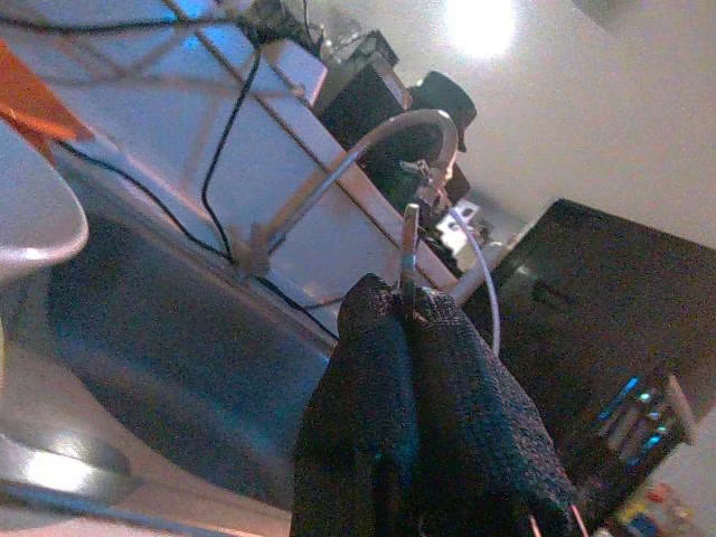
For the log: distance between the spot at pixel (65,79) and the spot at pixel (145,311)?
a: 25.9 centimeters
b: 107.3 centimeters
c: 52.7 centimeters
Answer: a
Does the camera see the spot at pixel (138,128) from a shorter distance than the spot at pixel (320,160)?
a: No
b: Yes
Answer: b
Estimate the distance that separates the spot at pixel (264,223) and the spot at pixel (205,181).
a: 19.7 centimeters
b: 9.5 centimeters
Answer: b
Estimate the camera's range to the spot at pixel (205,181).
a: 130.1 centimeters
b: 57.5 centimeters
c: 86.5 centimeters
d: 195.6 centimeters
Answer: b
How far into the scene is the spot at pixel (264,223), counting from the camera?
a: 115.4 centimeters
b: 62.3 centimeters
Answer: b
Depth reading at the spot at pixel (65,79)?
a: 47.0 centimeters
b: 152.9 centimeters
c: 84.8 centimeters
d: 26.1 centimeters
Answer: a
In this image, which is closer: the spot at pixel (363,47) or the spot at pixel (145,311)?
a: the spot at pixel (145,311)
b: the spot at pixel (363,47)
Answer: a
